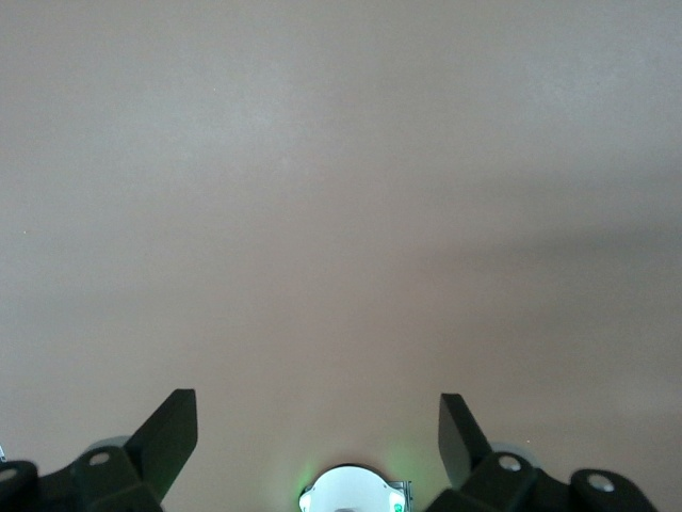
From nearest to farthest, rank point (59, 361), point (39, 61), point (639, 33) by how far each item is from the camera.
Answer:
point (639, 33) → point (39, 61) → point (59, 361)

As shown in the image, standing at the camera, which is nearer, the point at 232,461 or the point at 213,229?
the point at 213,229

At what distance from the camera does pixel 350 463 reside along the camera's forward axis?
0.71m

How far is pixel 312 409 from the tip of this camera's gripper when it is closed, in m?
0.56

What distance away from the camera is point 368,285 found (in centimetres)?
62.5

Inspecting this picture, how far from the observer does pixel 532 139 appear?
0.56 meters

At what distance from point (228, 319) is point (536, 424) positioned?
1.723 ft

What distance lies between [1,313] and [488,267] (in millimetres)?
790

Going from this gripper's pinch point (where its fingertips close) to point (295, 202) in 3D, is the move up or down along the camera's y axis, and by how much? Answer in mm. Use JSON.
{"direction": "up", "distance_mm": 147}

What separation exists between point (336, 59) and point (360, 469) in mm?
650

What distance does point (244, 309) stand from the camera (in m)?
0.65

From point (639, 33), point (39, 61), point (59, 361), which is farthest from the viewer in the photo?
point (59, 361)

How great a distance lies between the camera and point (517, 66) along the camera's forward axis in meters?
0.53

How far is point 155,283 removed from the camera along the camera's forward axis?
0.65 meters

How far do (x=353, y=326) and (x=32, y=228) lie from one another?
524 millimetres

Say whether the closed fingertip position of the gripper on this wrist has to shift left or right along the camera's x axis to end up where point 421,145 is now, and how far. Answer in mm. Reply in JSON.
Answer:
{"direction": "right", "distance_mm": 116}

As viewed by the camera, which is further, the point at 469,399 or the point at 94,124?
the point at 469,399

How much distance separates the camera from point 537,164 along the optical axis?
563 millimetres

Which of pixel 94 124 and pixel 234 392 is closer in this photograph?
pixel 94 124

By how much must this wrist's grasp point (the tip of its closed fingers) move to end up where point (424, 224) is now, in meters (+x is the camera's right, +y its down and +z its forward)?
(0.126, -0.114, 0.431)

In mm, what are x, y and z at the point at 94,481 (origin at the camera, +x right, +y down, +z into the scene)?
(-58, 51, 95)

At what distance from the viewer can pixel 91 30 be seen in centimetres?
55.8

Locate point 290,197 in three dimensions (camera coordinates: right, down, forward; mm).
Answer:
(-78, -91, 599)

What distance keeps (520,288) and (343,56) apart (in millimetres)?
412

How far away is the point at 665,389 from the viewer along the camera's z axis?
634 millimetres

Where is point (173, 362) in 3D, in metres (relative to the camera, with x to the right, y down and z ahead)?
(-0.285, 0.169, 0.684)

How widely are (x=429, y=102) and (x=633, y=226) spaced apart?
0.34 m
